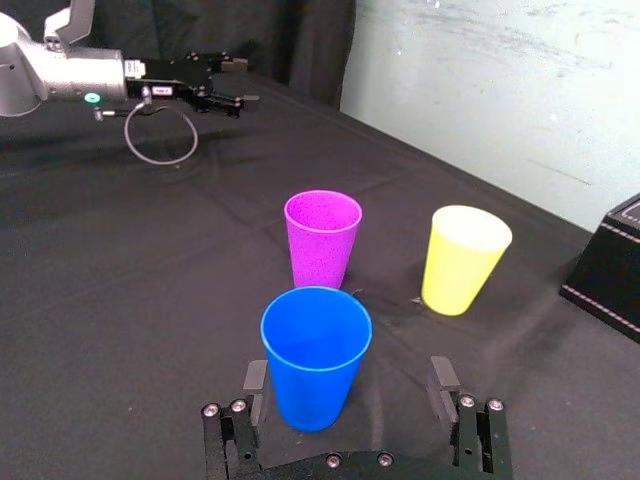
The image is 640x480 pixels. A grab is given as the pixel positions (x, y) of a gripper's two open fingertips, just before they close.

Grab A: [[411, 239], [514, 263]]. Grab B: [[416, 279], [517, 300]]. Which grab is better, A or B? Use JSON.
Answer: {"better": "A", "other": "slips"}

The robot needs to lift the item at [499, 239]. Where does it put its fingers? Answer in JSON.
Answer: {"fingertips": [[414, 239], [512, 272]]}

